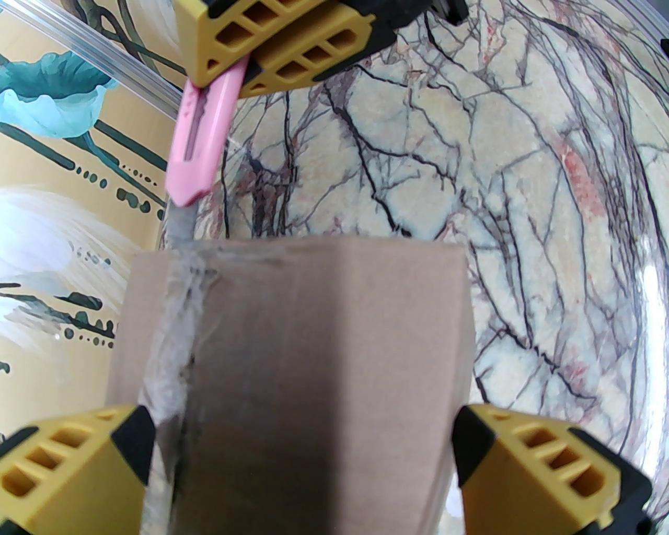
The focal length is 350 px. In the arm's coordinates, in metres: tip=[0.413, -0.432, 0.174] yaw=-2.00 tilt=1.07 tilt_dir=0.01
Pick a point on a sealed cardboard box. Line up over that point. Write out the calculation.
Sealed cardboard box: at (313, 366)
Spot straight below the gripper: (285, 417)
Error right in the image ≈ 0.015 m
Error up in the image ≈ 0.013 m
Image right, in the arm's axes = (cos(yaw), sin(yaw)) = (cos(-2.00), sin(-2.00)) = (-0.416, -0.909)
Image up, in the arm's axes = (-sin(yaw), cos(yaw)) = (0.909, -0.416)
Move = error right × image right + error up × image up = 0.015 × (-0.416, -0.909) + 0.013 × (0.909, -0.416) = (0.006, -0.019) m
Target = tip + move = (0.413, -0.432) + (0.006, -0.019) = (0.419, -0.451) m
Length of the move = √(0.006² + (-0.019)²) = 0.01992 m
Lined up before the move (within 0.02 m)? 0.01992 < 0.02, so yes
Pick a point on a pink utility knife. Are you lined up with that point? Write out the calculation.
Pink utility knife: at (196, 141)
Spot straight below the gripper: (285, 417)
Error right in the image ≈ -0.017 m
Error up in the image ≈ 0.089 m
Image right, in the arm's axes = (cos(yaw), sin(yaw)) = (cos(-2.00), sin(-2.00)) = (-0.416, -0.909)
Image up, in the arm's axes = (-sin(yaw), cos(yaw)) = (0.909, -0.416)
Move = error right × image right + error up × image up = -0.017 × (-0.416, -0.909) + 0.089 × (0.909, -0.416) = (0.088, -0.022) m
Target = tip + move = (0.413, -0.432) + (0.088, -0.022) = (0.501, -0.454) m
Length of the move = √(0.088² + (-0.022)²) = 0.091 m
Lined up (within 0.02 m)? 0.091 ≥ 0.02, so no
